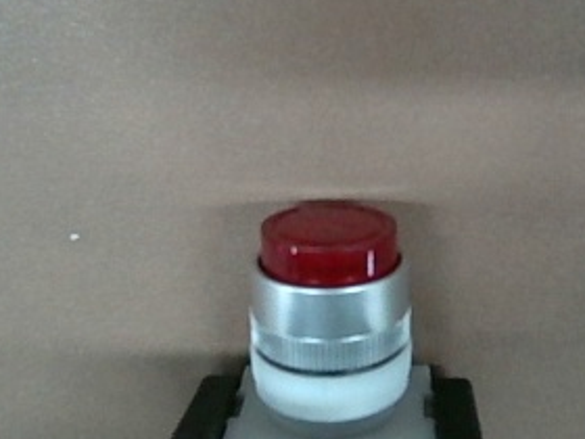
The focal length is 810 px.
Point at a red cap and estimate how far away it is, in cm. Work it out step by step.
Location: (320, 243)
Edge pixels: (262, 244), (395, 244)
Span in the image = 395 - 262 = 133 px
True span: about 2.2 cm
Distance from the camera = focal length * true span / span in the image = 810 * 2.2 / 133 = 13.4 cm
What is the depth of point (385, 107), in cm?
14.6
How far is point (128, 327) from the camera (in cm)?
15.5
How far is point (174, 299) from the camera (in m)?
0.154
